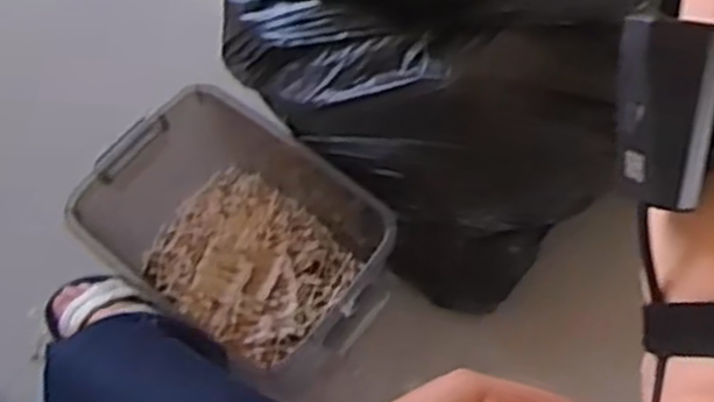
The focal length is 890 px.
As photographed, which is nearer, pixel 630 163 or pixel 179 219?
pixel 630 163

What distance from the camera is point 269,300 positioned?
1223 millimetres

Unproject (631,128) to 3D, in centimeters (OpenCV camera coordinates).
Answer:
(10.3, -2.7, 32.2)

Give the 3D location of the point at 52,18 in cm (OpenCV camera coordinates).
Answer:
(-34.3, -21.0, 104.9)

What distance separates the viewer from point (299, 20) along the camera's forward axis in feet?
3.737

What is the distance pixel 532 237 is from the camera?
1145mm

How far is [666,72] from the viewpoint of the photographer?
306 mm

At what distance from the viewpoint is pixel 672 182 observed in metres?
0.318

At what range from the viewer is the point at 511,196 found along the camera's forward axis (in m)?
1.114

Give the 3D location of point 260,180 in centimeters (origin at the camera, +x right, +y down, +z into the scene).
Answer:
(-13.4, -3.1, 128.4)

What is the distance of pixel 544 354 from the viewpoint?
1.192 metres

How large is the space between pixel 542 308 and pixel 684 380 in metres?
0.868

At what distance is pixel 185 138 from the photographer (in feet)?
4.045

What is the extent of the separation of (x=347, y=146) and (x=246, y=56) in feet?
0.628

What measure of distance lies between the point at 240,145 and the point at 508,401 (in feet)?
3.233

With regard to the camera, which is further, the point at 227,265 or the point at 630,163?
the point at 227,265

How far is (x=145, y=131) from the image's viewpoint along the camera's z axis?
118.7 cm

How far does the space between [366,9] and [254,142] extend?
312 mm

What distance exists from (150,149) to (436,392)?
90.6 centimetres

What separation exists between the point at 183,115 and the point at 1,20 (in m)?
0.271
